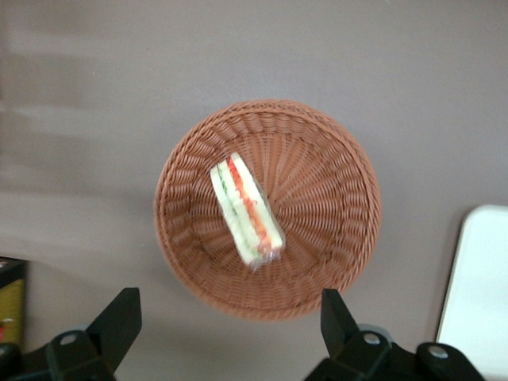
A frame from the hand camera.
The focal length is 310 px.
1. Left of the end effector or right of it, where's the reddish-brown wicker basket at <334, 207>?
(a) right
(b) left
a
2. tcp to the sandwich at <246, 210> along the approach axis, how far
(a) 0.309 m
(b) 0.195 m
b
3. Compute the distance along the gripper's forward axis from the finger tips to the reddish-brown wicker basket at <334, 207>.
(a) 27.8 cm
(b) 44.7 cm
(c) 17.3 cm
a
